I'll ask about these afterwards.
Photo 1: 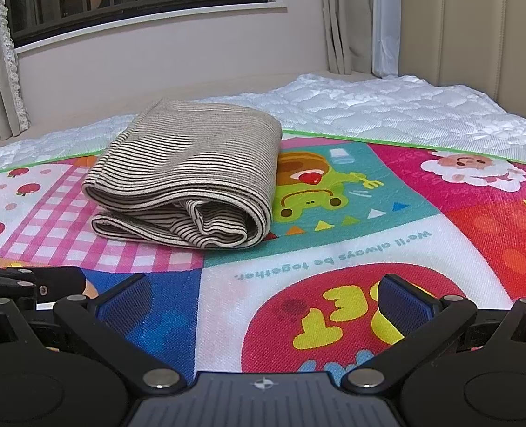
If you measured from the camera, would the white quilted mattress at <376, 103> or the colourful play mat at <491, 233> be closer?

The colourful play mat

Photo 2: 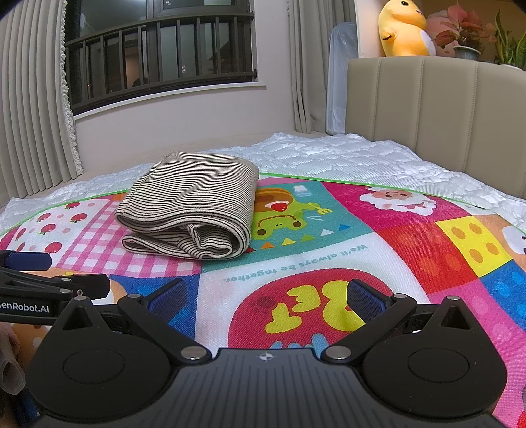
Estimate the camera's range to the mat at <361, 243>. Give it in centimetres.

23.0 cm

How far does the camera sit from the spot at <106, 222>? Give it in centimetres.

30.2 cm

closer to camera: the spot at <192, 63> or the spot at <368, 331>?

The spot at <368, 331>

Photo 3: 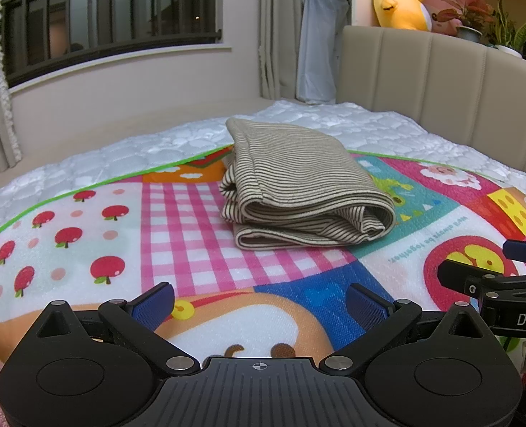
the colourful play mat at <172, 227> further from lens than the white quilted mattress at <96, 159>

No

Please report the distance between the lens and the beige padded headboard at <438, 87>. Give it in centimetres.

60.3 cm

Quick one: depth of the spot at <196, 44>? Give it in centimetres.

126.3 cm

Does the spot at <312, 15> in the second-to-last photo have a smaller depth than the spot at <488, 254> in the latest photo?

No

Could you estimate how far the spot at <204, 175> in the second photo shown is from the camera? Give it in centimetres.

29.6 cm

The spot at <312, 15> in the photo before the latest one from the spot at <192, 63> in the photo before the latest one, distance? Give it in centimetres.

85.9 cm

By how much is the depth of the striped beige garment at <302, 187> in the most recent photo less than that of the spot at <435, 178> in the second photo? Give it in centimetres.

19.7 cm

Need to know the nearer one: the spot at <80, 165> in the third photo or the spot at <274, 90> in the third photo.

The spot at <80, 165> in the third photo

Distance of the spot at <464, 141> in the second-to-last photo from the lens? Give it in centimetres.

44.7 cm

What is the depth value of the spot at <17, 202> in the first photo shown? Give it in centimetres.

30.1 cm

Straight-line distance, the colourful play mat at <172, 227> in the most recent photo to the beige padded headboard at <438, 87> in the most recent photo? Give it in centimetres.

79.6 cm

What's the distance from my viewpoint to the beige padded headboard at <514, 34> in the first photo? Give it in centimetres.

48.3 cm

